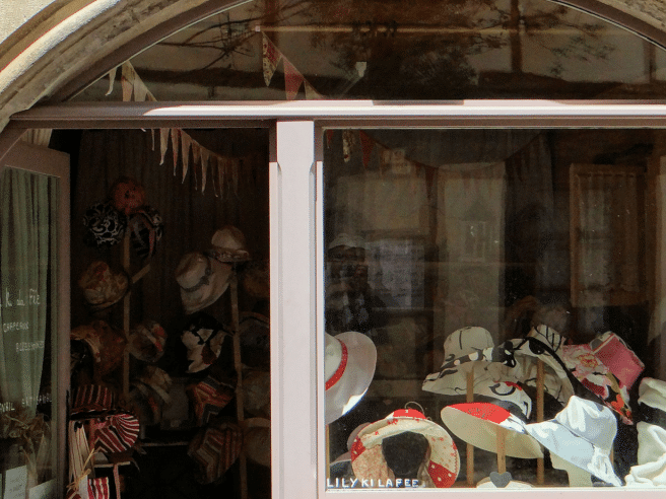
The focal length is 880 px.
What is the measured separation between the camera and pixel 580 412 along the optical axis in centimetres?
346

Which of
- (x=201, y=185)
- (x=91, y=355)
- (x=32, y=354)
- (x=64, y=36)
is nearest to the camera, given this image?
(x=64, y=36)

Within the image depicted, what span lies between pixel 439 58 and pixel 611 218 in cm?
94

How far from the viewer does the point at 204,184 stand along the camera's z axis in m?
5.57

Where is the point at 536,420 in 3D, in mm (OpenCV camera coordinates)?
(811, 681, 3482)

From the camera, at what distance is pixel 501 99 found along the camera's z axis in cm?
323

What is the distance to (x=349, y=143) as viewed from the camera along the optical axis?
11.0ft

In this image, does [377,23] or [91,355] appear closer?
[377,23]

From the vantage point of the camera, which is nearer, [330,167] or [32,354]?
[330,167]

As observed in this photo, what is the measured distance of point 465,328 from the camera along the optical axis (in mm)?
3467

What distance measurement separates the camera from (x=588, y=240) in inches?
135

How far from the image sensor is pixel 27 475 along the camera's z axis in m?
3.97

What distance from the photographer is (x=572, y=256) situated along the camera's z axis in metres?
3.44

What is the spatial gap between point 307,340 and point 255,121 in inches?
32.8

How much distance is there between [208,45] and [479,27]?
1.01 m

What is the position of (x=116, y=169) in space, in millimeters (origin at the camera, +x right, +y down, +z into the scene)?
(-1395, -516, 5775)

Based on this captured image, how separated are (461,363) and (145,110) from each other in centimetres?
155

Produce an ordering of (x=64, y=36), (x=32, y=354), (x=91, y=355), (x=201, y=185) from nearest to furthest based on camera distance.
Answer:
(x=64, y=36), (x=32, y=354), (x=91, y=355), (x=201, y=185)

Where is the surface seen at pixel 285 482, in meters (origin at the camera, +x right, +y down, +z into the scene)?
(-0.17, 0.85, 3.25)

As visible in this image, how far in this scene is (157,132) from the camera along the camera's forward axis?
222 inches

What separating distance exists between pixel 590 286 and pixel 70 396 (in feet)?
8.50

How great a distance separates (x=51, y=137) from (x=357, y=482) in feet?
6.75

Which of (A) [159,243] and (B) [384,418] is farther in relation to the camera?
(A) [159,243]
